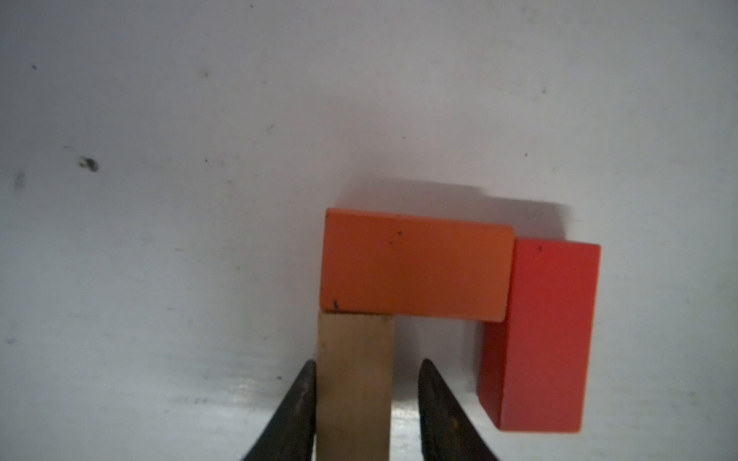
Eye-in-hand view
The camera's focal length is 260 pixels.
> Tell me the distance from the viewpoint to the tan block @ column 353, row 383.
By my estimate, the tan block @ column 353, row 383 is 8.1 centimeters from the camera.
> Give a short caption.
Gripper over three coloured blocks
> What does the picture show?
An orange block, a red block and a tan block sit close together on a pale surface, with the tan one between two dark gripper fingers.
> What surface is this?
It is a pale, whitish-grey surface with a few dark specks and marks.
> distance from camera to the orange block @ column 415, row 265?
In this image, the depth of the orange block @ column 415, row 265 is roughly 7.8 centimeters.
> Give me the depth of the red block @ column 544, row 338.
From where the picture was taken, the red block @ column 544, row 338 is about 8.1 centimeters away.
